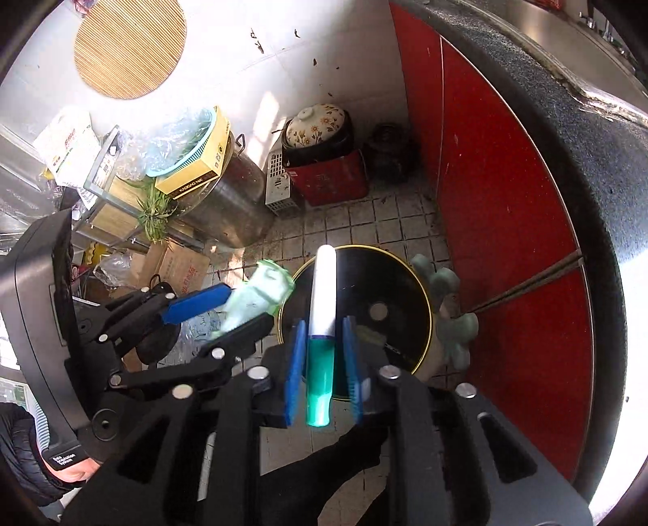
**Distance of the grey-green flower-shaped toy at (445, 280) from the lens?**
Depth: 38.1 centimetres.

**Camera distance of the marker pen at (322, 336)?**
11.7 centimetres, roughly.

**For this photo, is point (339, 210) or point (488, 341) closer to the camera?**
Closer: point (488, 341)

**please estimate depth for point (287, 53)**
About 58.7 centimetres.

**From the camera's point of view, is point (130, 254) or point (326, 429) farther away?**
Point (130, 254) lies farther out.

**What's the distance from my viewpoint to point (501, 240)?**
Depth: 30.1 centimetres.

